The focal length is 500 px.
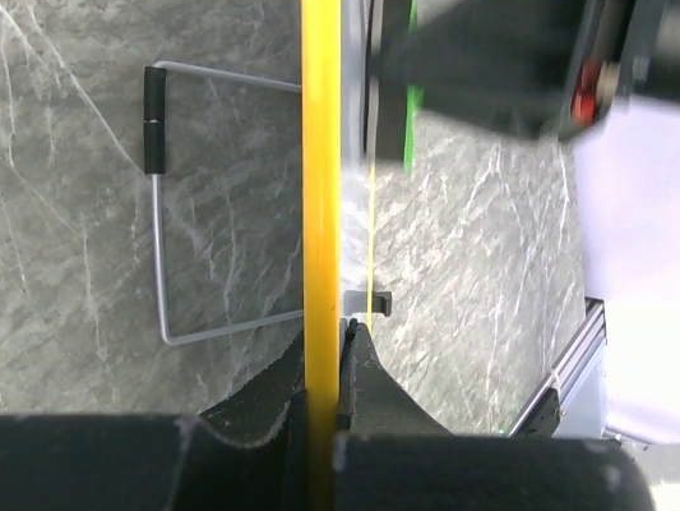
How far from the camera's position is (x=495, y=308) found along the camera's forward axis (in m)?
0.547

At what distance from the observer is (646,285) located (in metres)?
0.714

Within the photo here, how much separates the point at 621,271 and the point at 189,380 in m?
0.669

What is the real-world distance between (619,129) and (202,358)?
1.938 ft

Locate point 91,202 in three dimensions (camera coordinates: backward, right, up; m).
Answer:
(-0.254, -0.125, 0.026)

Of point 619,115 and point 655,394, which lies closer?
point 619,115

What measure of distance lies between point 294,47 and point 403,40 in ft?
0.463

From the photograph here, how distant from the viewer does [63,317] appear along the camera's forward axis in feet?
0.823

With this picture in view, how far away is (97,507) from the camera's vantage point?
0.032 metres

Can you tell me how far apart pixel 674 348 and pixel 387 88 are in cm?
75.2

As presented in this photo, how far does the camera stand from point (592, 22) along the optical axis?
18.4 centimetres

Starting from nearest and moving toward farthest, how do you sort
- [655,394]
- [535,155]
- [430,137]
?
1. [430,137]
2. [535,155]
3. [655,394]

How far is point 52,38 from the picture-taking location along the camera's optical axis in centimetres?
23.4

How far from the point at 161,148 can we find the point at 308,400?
222mm

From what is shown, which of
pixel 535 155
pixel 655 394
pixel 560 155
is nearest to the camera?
pixel 535 155

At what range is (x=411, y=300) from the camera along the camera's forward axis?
44.1 cm

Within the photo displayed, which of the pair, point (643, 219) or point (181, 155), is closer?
point (181, 155)

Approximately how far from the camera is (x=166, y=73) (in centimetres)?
27.1

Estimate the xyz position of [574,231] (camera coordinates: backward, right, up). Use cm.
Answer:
(-66.6, 31.8, 3.2)

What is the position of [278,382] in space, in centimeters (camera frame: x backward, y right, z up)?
(-9.4, -1.2, -2.4)

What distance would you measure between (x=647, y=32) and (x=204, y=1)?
0.220 metres

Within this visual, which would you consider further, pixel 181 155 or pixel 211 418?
pixel 181 155

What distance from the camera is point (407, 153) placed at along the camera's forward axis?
0.722 feet
